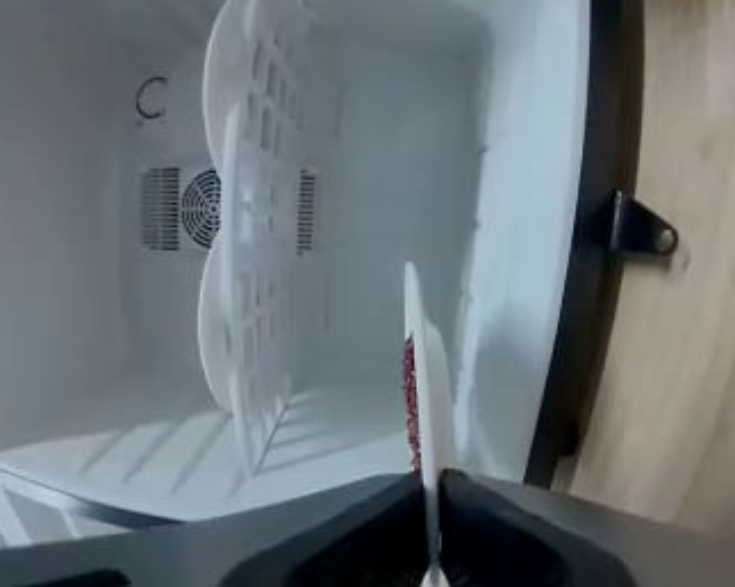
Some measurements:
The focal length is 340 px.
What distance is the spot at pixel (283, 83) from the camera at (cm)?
The spot at pixel (283, 83) sits about 25.3 cm away.
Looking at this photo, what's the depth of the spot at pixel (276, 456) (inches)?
Around 10.0 in.
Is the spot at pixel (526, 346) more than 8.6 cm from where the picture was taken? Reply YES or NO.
YES
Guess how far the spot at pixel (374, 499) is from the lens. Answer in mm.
Its depth is about 84 mm.
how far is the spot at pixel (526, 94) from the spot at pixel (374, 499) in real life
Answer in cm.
About 23.5 cm apart.
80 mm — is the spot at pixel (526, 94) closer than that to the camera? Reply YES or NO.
NO
